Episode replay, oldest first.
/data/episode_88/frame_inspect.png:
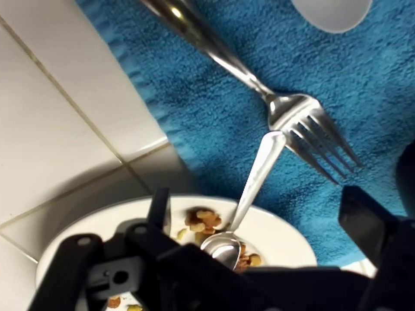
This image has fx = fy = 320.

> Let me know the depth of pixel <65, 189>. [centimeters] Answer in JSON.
{"answer_cm": 20.3}
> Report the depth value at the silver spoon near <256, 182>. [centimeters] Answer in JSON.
{"answer_cm": 20.0}
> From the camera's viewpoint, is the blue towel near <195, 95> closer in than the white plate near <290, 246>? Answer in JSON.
{"answer": true}
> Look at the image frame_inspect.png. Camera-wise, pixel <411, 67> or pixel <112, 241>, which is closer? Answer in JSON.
{"answer": "pixel <112, 241>"}
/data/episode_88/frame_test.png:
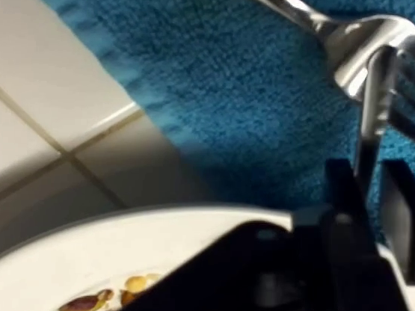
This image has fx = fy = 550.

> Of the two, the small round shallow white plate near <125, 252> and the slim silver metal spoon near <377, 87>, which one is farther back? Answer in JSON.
{"answer": "small round shallow white plate"}
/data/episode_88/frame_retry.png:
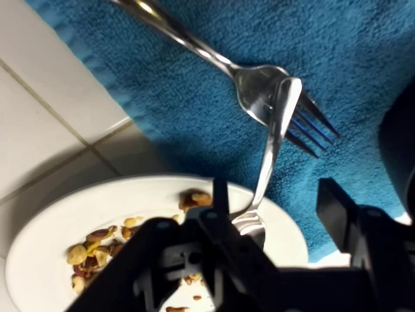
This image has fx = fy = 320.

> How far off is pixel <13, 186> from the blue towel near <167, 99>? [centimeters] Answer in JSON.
{"answer_cm": 11.1}
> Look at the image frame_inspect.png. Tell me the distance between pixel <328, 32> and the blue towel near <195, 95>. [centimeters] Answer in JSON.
{"answer_cm": 7.1}
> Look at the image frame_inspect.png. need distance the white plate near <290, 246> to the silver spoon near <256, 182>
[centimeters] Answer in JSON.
{"answer_cm": 6.1}
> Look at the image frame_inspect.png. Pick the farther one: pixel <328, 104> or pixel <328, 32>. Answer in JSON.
{"answer": "pixel <328, 104>"}
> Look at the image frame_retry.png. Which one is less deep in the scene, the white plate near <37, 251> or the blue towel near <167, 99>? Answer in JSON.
{"answer": "blue towel"}
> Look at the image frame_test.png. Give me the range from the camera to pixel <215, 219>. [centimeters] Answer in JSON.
{"answer_cm": 17.8}
